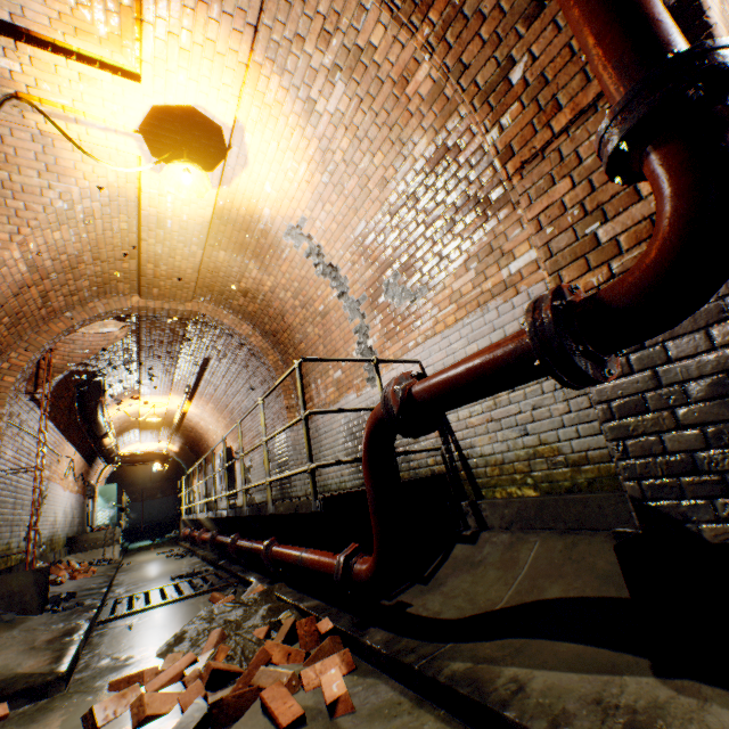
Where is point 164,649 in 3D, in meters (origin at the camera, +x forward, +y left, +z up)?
(3.01, 1.65, -2.36)

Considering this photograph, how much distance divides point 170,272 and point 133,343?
10.6 ft

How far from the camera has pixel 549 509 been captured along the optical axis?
8.79 feet

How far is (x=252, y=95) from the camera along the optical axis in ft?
11.8

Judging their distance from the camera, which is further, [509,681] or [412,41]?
[412,41]

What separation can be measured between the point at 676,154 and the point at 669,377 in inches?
38.6

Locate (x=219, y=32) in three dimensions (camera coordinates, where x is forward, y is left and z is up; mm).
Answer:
(3012, 1200, 2743)

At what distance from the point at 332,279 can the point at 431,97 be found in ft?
8.29

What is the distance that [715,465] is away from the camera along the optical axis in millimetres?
1466

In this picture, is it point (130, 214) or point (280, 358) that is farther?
point (280, 358)

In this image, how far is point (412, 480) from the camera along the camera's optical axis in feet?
11.5

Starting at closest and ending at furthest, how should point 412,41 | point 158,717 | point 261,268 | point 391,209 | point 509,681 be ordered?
point 509,681 → point 158,717 → point 412,41 → point 391,209 → point 261,268

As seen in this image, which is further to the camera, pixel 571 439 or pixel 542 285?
pixel 542 285

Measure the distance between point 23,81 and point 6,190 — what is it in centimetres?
129

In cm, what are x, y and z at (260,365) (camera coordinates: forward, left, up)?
(812, 232, -1)

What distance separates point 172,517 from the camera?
25.3 meters

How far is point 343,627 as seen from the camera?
8.35 feet

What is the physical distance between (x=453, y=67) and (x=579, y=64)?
0.80 meters

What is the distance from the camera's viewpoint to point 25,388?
245 inches

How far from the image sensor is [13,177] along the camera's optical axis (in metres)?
3.79

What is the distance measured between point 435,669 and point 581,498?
145 centimetres

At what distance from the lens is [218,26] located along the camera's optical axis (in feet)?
9.76

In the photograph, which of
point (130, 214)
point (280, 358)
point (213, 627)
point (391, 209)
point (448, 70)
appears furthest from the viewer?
point (280, 358)
